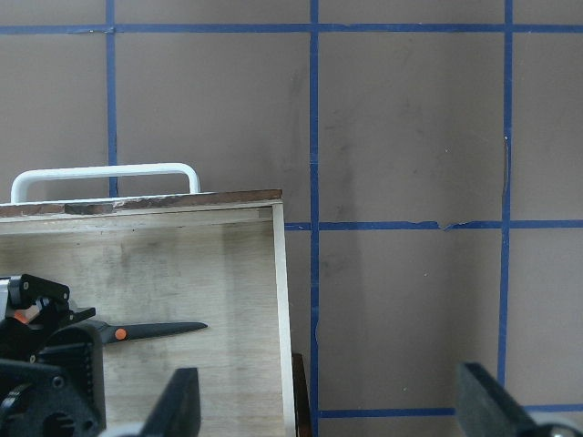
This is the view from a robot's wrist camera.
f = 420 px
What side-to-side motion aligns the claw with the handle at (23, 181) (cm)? left by 25.2 centimetres
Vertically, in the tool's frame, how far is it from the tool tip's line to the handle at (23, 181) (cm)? up by 6.9 centimetres
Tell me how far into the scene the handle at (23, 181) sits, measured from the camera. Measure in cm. 37.2 centimetres
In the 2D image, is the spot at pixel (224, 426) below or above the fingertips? below
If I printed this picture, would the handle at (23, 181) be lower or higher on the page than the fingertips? higher
